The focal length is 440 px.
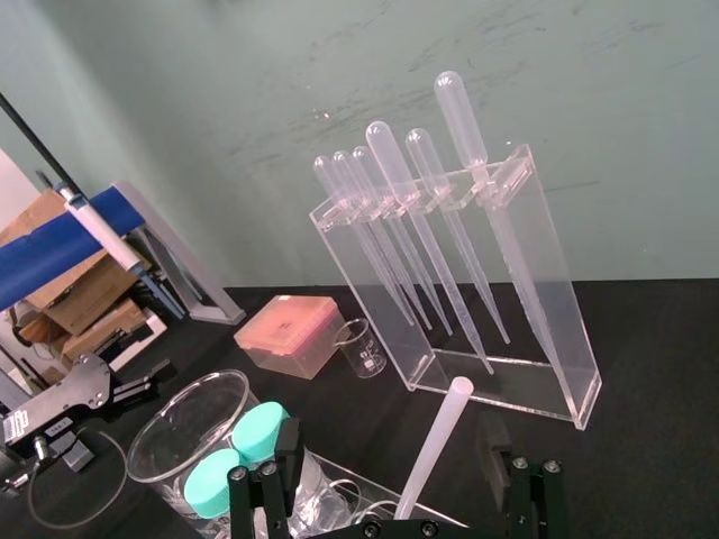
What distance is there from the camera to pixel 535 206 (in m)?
0.248

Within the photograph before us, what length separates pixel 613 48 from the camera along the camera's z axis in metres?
0.514

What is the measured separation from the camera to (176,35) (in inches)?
36.77

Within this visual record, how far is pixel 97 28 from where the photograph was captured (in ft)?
3.562

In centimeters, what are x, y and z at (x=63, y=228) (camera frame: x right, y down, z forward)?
(-42.2, -6.8, 61.5)

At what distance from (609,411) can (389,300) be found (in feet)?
0.589

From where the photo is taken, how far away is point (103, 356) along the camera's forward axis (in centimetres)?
46.9

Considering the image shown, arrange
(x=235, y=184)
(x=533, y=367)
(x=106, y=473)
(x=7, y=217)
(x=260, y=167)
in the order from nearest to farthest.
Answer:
(x=533, y=367), (x=106, y=473), (x=260, y=167), (x=235, y=184), (x=7, y=217)

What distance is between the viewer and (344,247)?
343 mm

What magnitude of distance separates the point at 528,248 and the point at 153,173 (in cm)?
143.9

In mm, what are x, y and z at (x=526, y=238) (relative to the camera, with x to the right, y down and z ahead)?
(89, -21, 242)

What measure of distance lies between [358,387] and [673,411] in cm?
26.2

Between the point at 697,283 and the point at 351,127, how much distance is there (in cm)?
61.9

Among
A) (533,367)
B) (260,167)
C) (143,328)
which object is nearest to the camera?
(533,367)

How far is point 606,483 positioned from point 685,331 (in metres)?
0.138

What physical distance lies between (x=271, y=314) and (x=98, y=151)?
1.394 m

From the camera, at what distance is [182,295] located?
81.5 centimetres

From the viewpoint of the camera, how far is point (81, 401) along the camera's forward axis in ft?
1.346

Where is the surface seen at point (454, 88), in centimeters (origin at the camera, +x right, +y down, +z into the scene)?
(4.5, -9.4, 21.9)

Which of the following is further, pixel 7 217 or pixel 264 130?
pixel 7 217

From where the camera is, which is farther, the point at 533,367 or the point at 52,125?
the point at 52,125

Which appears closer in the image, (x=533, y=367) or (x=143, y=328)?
(x=533, y=367)

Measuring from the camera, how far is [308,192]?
102.1 cm
